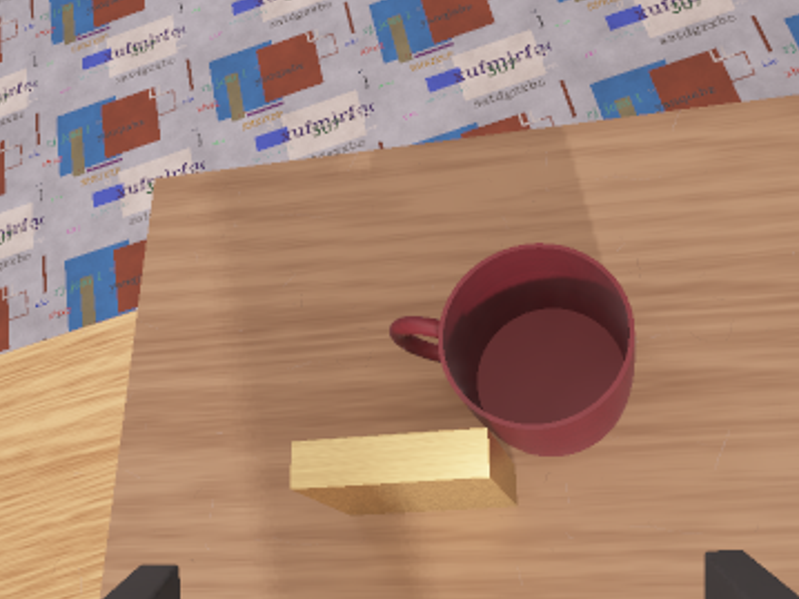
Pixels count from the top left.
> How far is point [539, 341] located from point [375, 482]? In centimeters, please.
14.7 centimeters
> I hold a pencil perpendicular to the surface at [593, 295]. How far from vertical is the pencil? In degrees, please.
88 deg
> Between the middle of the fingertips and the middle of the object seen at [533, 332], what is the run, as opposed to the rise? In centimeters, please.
13.8 centimeters
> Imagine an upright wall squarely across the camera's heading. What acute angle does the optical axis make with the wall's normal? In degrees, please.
63 deg
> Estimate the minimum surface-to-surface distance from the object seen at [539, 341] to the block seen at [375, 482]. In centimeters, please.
0.5 centimeters
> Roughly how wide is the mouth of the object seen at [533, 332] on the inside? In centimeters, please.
9.1 centimeters
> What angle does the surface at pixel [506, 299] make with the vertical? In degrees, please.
3 deg
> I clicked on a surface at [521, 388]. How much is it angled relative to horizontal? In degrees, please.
0 deg
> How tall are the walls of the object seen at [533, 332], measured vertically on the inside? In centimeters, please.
7.9 centimeters
